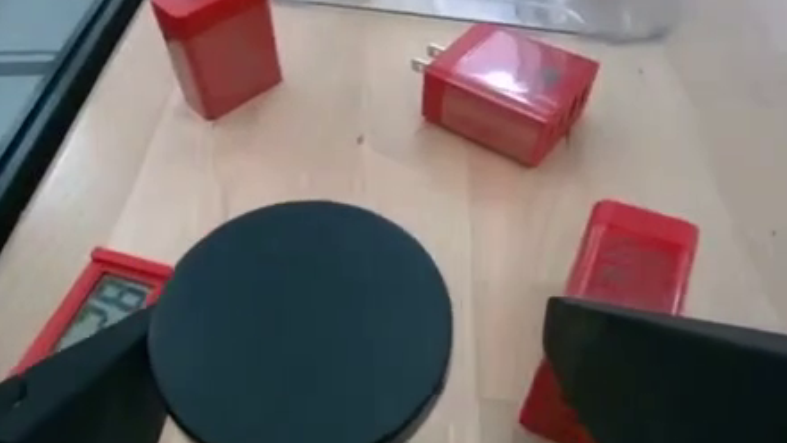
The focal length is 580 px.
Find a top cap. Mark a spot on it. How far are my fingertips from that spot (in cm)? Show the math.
Where the fingertips would meet: pixel (371, 329), depth ≈ 10.9 cm
Top cap: pixel (302, 334), depth ≈ 8.3 cm
Forward = object depth − fingertip depth = 8.3 − 10.9 = -2.6 cm
Right of the fingertips ≈ -1.2 cm
Down from the fingertips ≈ -0.4 cm
Total distance = √(forward² + right² + down²) = √((-2.6)² + (-1.2)² + (-0.4)²) = 2.9 cm
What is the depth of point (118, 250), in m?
0.231
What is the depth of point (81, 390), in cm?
7.2
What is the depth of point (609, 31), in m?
0.286
